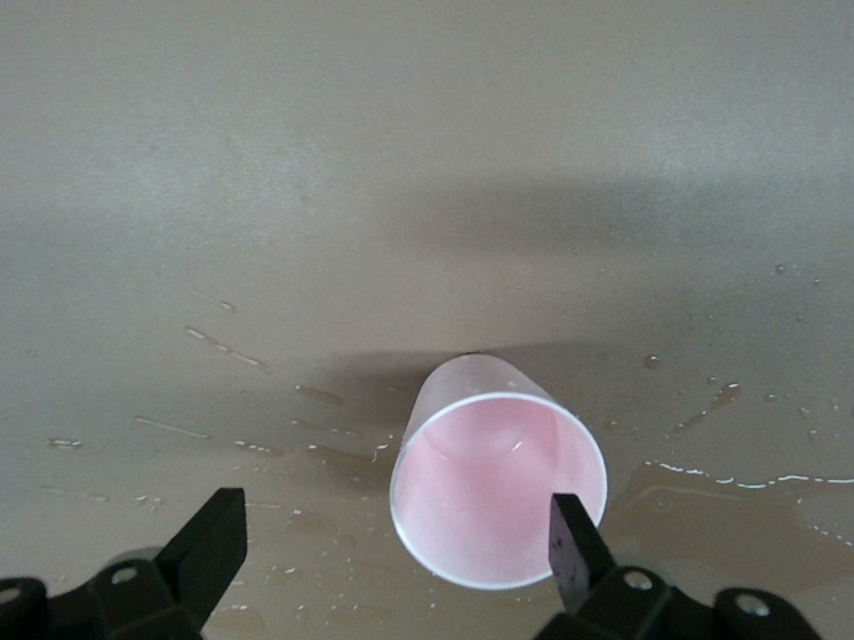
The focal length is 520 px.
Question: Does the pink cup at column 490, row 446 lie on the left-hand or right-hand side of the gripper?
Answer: Right

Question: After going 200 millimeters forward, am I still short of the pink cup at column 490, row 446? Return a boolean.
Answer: False

